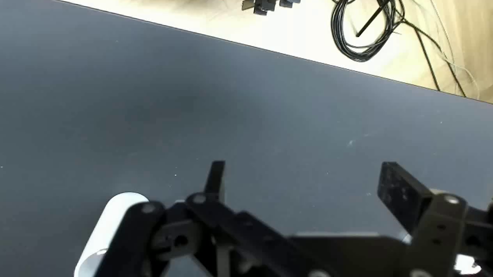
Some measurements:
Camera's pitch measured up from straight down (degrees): 25
